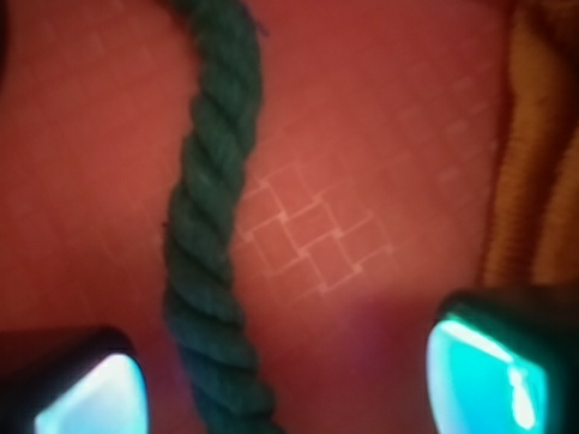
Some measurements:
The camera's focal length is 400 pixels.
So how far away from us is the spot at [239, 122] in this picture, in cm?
7.3
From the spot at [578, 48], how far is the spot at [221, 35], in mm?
79
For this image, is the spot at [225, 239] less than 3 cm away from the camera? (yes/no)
no
